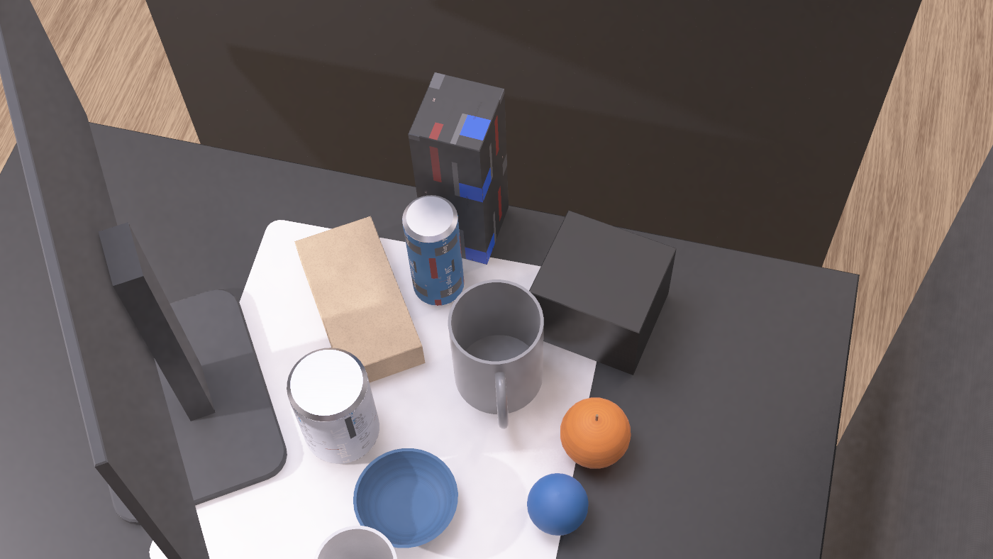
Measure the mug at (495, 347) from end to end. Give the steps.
Physical span: about 13.5 cm
Edges: (495, 279), (495, 413)
Span in the image = 413 - 279 = 134 px
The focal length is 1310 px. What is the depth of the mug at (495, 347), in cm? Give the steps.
Depth = focal length * physical span / span in the image = 1310 * 13.5 / 134 = 132.0 cm
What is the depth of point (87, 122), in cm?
129.2
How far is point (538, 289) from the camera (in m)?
1.249
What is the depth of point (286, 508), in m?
1.244
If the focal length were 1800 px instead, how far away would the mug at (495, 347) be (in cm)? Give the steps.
Depth = focal length * physical span / span in the image = 1800 * 13.5 / 134 = 181.3 cm
